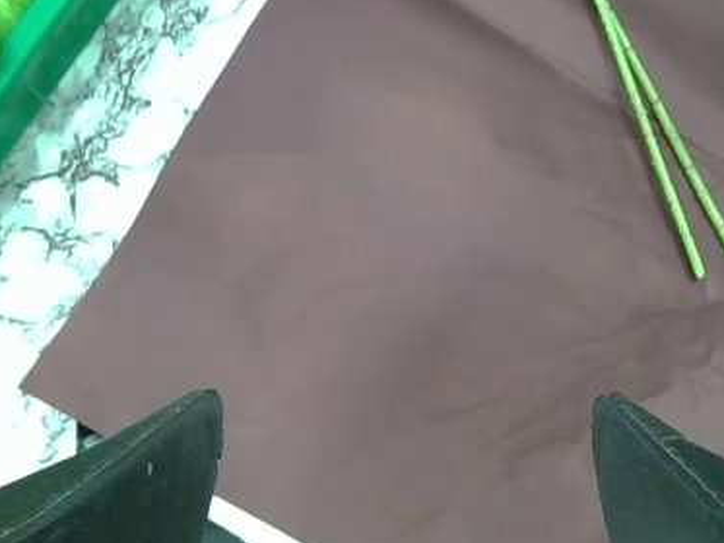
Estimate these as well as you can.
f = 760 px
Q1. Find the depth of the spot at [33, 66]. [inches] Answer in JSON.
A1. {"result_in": 13.2}

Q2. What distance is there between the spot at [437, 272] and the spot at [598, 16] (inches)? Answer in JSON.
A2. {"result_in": 6.1}

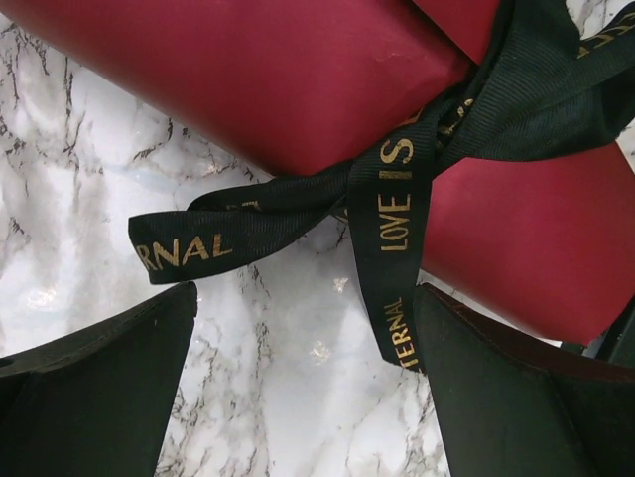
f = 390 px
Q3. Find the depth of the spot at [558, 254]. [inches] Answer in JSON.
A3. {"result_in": 5.7}

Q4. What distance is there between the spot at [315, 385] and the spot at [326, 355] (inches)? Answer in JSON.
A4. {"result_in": 0.7}

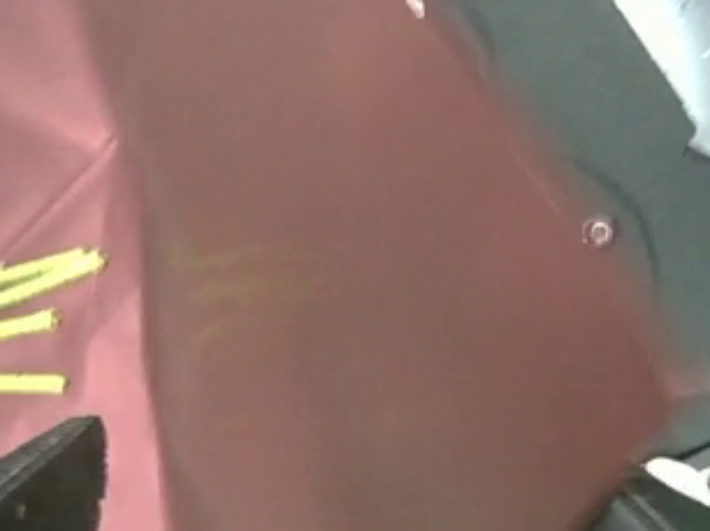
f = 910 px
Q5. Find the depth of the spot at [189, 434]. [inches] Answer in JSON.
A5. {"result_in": 14.6}

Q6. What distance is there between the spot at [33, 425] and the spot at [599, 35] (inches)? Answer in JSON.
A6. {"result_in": 11.3}

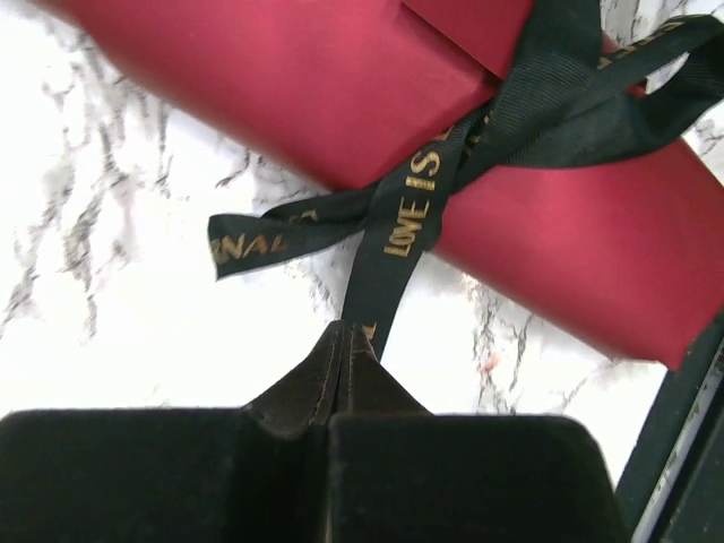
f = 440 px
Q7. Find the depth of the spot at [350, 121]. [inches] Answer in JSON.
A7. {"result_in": 5.8}

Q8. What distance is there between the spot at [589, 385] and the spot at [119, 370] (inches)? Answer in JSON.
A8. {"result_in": 9.7}

